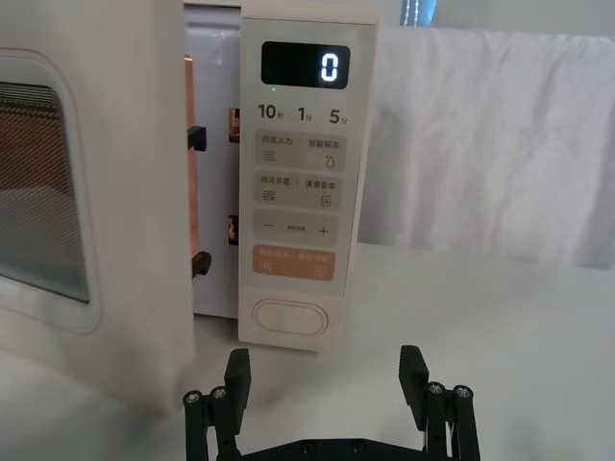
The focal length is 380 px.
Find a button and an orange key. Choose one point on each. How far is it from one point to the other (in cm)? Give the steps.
Button: pixel (289, 318), depth ≈ 28.6 cm
Orange key: pixel (293, 262), depth ≈ 26.9 cm
Offset in the image plane ≈ 4.4 cm
Depth offset = 28.6 − 26.9 = 1.7 cm
Total distance = √(offset in the image plane² + depth offset²) = √(4.4² + 1.7²) = 4.7 cm
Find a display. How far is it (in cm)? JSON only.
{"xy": [305, 65], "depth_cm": 22.4}
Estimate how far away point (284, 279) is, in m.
0.275
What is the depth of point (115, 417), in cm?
24.2
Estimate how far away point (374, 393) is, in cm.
27.9
